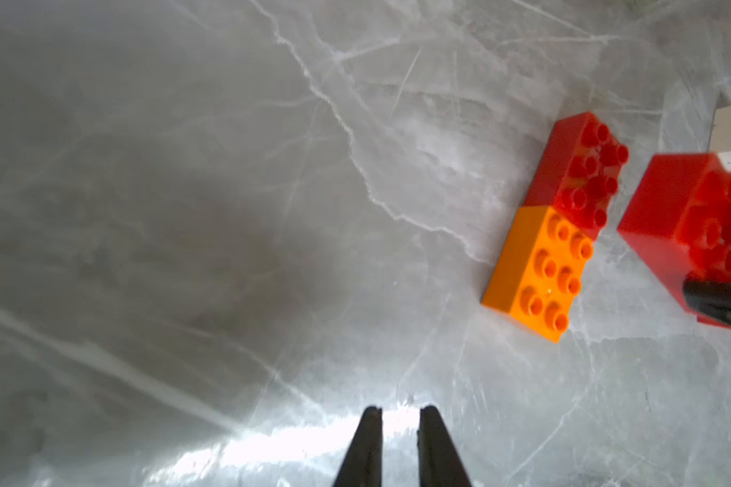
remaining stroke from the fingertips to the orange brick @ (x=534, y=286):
6.4 cm
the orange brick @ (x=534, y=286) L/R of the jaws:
right
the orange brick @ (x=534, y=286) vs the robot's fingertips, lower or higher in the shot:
higher
